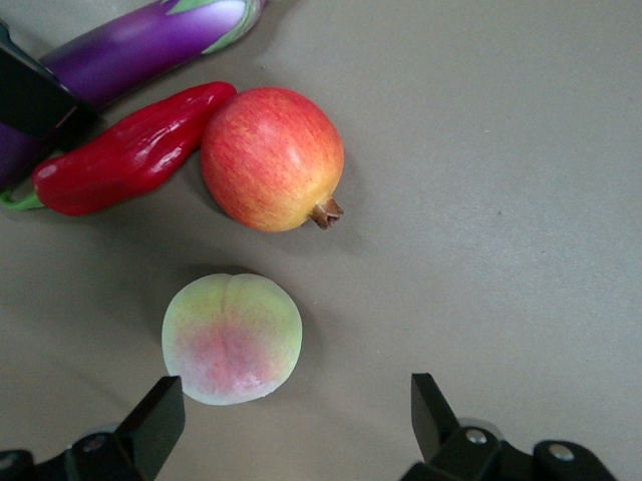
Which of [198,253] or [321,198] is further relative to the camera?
[198,253]

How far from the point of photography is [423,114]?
0.247 m

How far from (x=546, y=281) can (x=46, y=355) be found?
34.3 centimetres

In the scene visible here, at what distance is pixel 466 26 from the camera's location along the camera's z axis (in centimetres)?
24.2

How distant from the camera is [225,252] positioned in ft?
0.851

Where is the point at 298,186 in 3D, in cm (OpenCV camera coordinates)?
(-1.2, -2.7, 19.1)

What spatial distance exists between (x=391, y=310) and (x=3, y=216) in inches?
10.73

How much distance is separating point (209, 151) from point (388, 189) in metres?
0.115

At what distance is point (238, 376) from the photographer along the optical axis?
7.77 inches

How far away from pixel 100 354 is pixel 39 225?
0.098m

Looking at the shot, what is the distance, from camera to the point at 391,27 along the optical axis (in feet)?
0.801

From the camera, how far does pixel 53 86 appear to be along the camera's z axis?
205 mm

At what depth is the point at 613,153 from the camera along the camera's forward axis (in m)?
0.244

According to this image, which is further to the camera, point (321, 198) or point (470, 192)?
point (470, 192)

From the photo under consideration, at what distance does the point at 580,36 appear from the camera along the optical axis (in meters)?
0.240

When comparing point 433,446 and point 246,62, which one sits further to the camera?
point 246,62

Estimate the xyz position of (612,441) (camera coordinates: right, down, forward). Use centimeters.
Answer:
(19.2, 13.3, 25.6)
